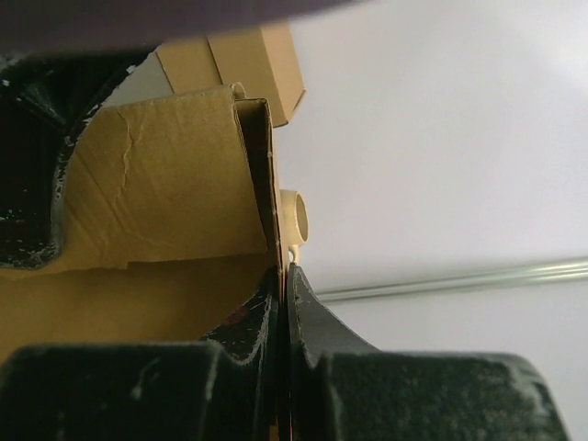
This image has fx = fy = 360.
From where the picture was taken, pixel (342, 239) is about 0.786 m away.
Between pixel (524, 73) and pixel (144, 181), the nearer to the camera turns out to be pixel (144, 181).
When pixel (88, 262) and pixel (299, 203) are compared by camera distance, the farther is pixel (299, 203).
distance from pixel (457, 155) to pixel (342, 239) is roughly 0.284 m
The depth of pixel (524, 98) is 0.583 m.
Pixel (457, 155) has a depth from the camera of 0.650 m.
